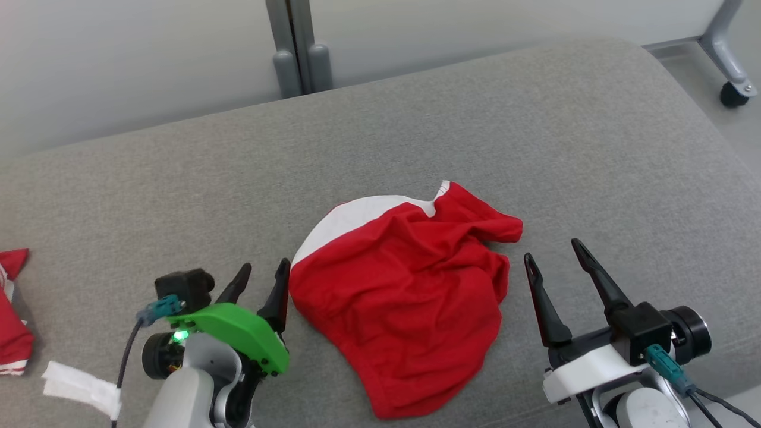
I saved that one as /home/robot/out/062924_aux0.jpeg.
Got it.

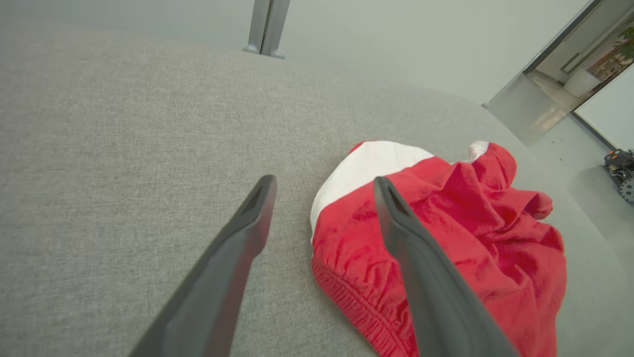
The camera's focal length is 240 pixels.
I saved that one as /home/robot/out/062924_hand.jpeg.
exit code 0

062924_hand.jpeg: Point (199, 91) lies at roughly 23 centimetres from the camera.
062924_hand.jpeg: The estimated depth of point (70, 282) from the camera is 12 centimetres.
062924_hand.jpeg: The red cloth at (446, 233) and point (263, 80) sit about 25 centimetres from each other.
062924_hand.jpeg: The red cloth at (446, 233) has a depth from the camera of 19 centimetres.
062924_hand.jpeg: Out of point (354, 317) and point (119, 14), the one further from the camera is point (119, 14).
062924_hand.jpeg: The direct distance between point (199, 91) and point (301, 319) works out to 22 centimetres.
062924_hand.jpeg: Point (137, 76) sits 22 centimetres from the camera.
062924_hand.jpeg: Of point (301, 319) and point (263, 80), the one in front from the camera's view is point (301, 319).
